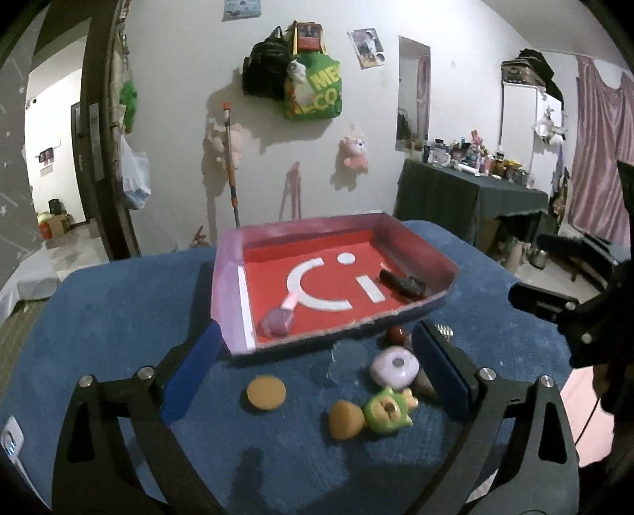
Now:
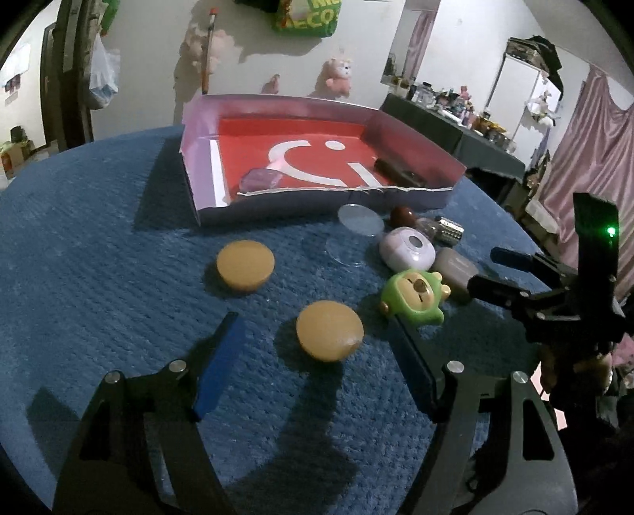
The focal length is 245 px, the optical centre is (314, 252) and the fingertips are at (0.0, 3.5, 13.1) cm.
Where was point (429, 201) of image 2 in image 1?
[425, 309]
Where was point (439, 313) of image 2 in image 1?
[407, 420]
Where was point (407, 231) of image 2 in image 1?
[393, 353]
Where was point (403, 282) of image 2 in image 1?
[376, 406]
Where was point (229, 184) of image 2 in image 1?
[255, 320]
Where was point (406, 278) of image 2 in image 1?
[379, 402]
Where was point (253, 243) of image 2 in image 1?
[272, 376]
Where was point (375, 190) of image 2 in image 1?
[366, 324]
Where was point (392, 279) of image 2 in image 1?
[370, 402]
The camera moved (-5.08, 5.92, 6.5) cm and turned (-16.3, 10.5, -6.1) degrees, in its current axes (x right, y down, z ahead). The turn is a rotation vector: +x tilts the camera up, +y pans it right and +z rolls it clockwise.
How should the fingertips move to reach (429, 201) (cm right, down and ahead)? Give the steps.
Same point in image 1: (425, 309)
Lens distortion: small
Corrected for the turn = (425, 309) rotated by (16.3, -10.5, 6.1) degrees = (370, 245)
Parallax in x = 370 - 429 = -59 px
Pixels from centre = 370 - 314 = 56 px
Depth = (focal length * move right - pixels from centre * move ahead) / parallax = (245 * (-5.08) - 56 * 6.5) / (-59) = (-1244.6 - 364) / (-59) = -1608.6 / (-59) = 27.3 cm
Right of the camera: about 14.1 cm
Down from the camera: about -6.2 cm
Offset = (right, down, depth) - fingertips = (14.1, -6.2, 27.3) - (0.0, 3.5, 13.1) = (14.1, -9.7, 14.2) cm
Between the fingers? no
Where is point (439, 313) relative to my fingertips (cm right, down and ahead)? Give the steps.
Same point in image 1: (407, 420)
Lens distortion: large, but it has little effect on this depth
Corrected for the turn = (407, 420) rotated by (16.3, -10.5, 6.1) degrees = (338, 333)
Parallax in x = 338 - 439 = -101 px
Pixels from centre = 338 - 314 = 24 px
Depth = (focal length * move right - pixels from centre * move ahead) / parallax = (245 * (-5.08) - 24 * 6.5) / (-101) = (-1244.6 - 156) / (-101) = -1400.6 / (-101) = 13.9 cm
Right of the camera: about 8.0 cm
Down from the camera: about 3.9 cm
Offset = (right, down, depth) - fingertips = (8.0, 3.9, 13.9) - (0.0, 3.5, 13.1) = (8.0, 0.4, 0.8) cm
Between the fingers? no
